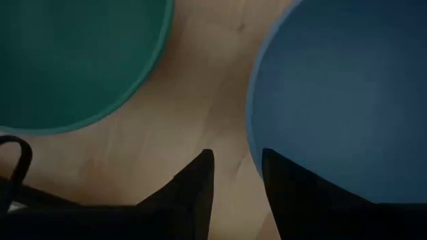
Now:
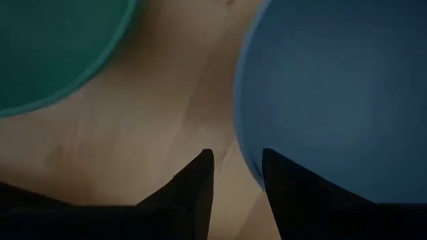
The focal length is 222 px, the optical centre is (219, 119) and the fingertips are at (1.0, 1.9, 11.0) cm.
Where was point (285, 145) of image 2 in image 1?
[295, 155]
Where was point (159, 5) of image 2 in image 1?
[180, 33]
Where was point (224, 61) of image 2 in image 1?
[237, 79]
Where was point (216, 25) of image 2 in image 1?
[230, 48]
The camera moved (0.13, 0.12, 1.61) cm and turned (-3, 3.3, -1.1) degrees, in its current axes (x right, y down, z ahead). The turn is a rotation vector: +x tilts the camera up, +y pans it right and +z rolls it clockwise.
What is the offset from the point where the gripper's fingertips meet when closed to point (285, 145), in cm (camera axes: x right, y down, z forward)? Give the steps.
In image 1: (295, 155)
Lens distortion: small
Without the rotation = (295, 155) rotated by (3, -3.3, 1.1) degrees = (280, 144)
Disparity in x = 280 - 285 = -5 px, too small to triangulate
Estimated depth ≈ 15.3 cm
Right of the camera = (x - centre x) × depth / focal length = (285 - 219) × 15.3 / 222 = 4.5 cm
Down from the camera = (y - centre y) × depth / focal length = (145 - 119) × 15.3 / 222 = 1.8 cm
From the fingertips = (right, down, depth) - fingertips = (4.5, 1.8, 15.3) - (1.0, 1.9, 11.0) = (3.5, -0.1, 4.3) cm
Between the fingers? no
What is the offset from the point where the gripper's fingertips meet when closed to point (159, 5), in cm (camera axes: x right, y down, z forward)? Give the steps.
In image 1: (180, 33)
Lens distortion: small
Without the rotation = (180, 33) rotated by (3, -3.3, 1.1) degrees = (167, 17)
Disparity in y = 17 - 5 = 12 px
Pixels from centre = 17 - 119 = -102 px
Depth = (focal length × move down - pixels from centre × move ahead) / disparity = (222 × 0.12 - (-102) × 1.61) / 12 = (26.64 - (-164.22)) / 12 = 190.86 / 12 = 15.9 cm
Right of the camera ≈ -4.4 cm
Down from the camera ≈ -8.3 cm
From the fingertips = (right, down, depth) - fingertips = (-4.4, -8.3, 15.9) - (1.0, 1.9, 11.0) = (-5.4, -10.2, 4.9) cm
Between the fingers? no
